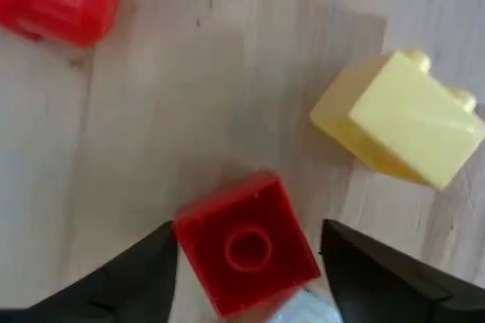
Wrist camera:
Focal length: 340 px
If pixel rows were numbered from the bottom of the photo upward, which of the pale yellow brick located at (403, 118) or the red brick located at (246, 255) would sit on a higher-numbered row? Answer in JSON.
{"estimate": "the pale yellow brick"}
Would moving the pale yellow brick located at (403, 118) leftward in the camera view bring it horizontally closer to the red brick located at (246, 255)? Answer in JSON.
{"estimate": "yes"}
Were the wrist camera rolled upside down about its lens axis, would the pale yellow brick located at (403, 118) show up to the left or right of the red brick located at (246, 255)? Answer in JSON.
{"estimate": "left"}
Treating the image as a 2D array with row 0 at the bottom, is the pale yellow brick located at (403, 118) in a higher-numbered row than the red brick located at (246, 255)? Answer in JSON.
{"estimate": "yes"}
